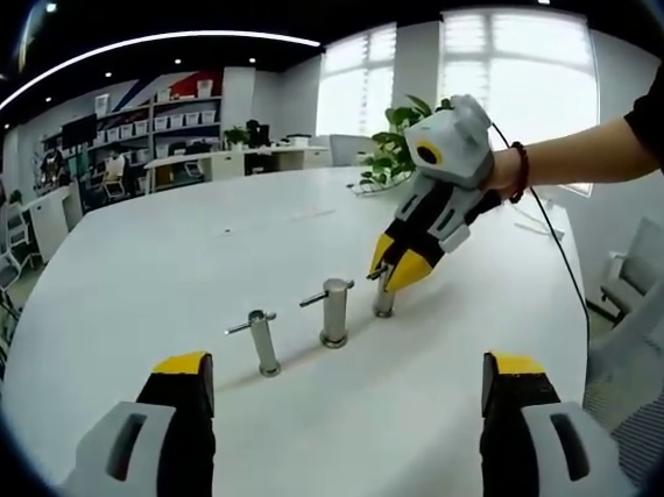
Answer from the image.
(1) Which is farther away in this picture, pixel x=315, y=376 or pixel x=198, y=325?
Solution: Pixel x=198, y=325.
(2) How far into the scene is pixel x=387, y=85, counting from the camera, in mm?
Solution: 2811 mm.
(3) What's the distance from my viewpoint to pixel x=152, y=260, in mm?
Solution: 336 mm.
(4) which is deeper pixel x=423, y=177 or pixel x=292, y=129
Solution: Pixel x=292, y=129.
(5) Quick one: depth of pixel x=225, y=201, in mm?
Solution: 644 mm.
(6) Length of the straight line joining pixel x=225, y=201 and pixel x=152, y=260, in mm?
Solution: 342 mm.
